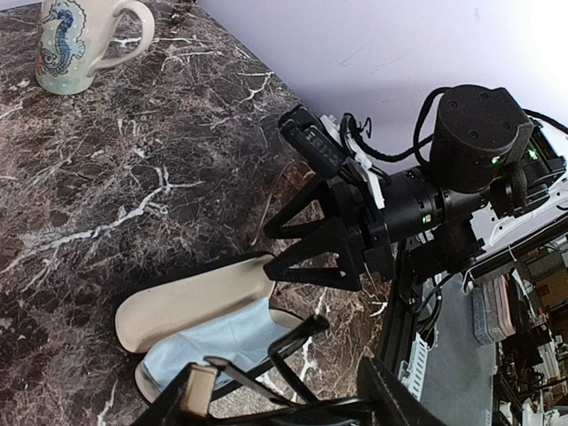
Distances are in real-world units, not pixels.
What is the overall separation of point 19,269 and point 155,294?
113 mm

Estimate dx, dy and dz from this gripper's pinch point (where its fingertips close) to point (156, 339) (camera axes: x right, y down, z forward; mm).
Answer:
(-93, 41, 113)

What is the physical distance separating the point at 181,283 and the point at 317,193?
5.56 inches

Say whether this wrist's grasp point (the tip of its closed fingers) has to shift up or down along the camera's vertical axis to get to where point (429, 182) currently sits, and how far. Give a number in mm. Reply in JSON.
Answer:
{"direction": "up", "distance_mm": 80}

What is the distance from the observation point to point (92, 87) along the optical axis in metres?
0.289

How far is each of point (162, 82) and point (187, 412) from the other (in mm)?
397

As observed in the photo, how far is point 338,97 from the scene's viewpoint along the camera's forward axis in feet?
2.063

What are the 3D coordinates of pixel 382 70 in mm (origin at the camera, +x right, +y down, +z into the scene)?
(219, -298, 558)

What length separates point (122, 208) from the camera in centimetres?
25.4

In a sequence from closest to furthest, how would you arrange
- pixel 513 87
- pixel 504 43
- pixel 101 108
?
pixel 101 108
pixel 504 43
pixel 513 87

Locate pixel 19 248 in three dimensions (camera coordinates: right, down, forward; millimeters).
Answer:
(-200, 26, 177)

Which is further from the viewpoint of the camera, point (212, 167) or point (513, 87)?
point (513, 87)

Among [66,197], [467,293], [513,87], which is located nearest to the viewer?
[66,197]

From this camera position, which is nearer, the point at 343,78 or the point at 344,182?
the point at 344,182

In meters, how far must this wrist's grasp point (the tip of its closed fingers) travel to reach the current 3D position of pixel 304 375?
0.225

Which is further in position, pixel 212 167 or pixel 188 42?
pixel 188 42

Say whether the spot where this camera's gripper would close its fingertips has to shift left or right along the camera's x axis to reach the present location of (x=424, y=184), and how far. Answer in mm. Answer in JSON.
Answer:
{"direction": "right", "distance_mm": 116}

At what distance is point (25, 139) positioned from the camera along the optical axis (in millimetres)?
213

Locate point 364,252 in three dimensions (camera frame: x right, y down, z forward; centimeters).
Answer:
(6.5, 2.8, 21.9)

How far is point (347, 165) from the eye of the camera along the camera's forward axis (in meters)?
0.221

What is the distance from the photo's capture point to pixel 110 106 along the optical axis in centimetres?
29.5

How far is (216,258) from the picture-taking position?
0.967 ft

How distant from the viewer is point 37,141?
0.727 ft

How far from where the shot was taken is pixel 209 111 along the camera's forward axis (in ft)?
1.295

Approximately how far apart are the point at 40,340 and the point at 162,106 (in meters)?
0.291

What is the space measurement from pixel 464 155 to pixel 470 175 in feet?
0.067

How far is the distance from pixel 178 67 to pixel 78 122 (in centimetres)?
20.0
